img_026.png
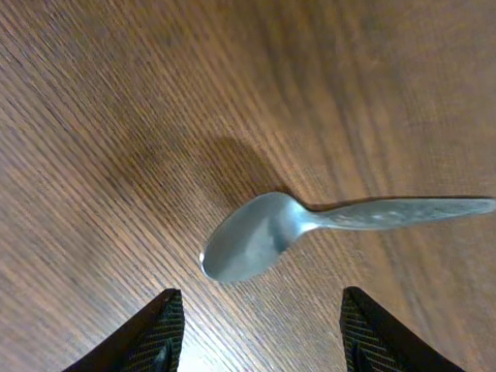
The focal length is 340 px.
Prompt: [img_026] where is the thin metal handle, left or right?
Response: Right.

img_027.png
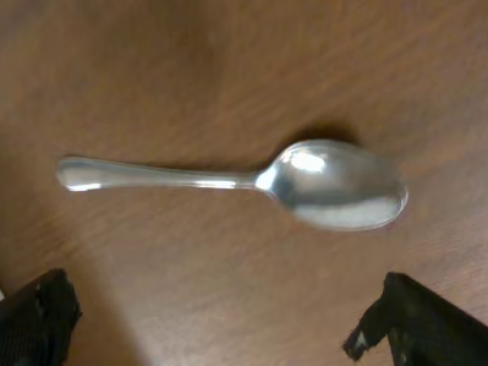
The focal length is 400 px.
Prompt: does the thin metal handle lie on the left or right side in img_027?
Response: Left.

